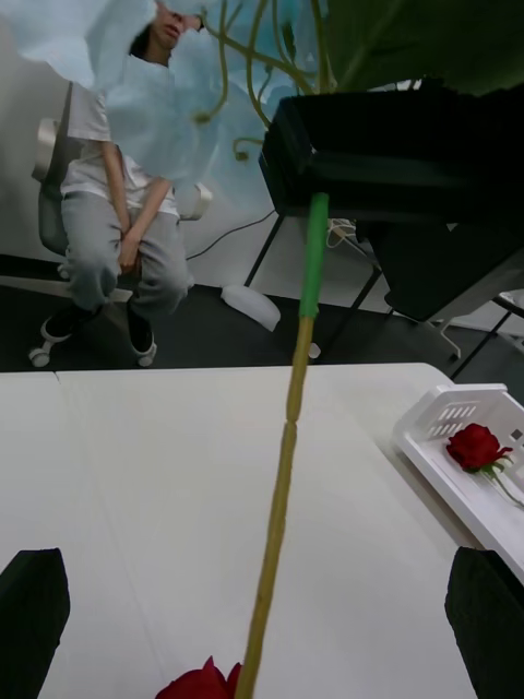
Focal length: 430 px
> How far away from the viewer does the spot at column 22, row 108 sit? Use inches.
60.2 inches
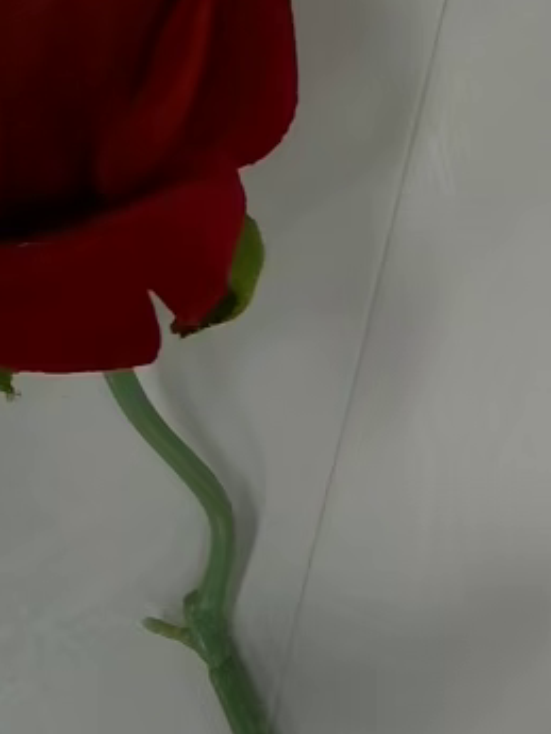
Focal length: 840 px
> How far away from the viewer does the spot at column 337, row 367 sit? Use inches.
5.5 inches
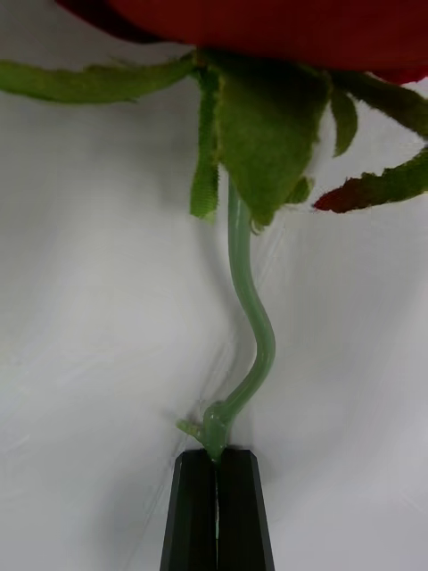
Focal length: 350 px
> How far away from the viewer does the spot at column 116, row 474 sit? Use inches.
4.0 inches
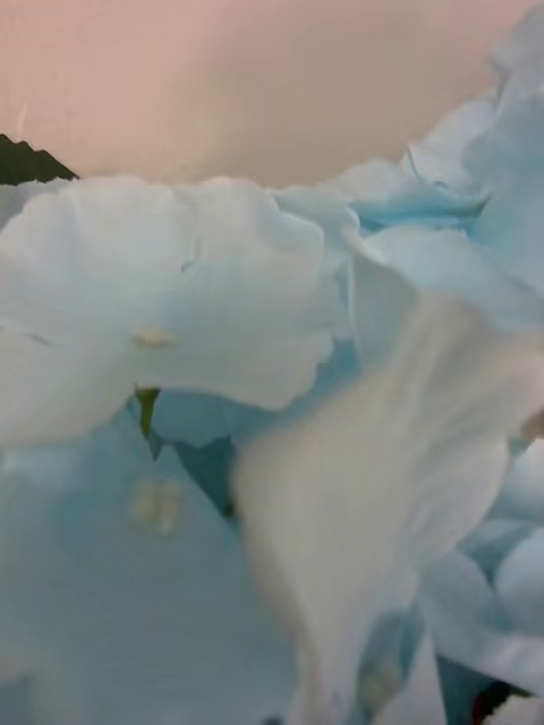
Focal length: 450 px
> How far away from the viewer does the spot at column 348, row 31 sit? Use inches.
4.1 inches
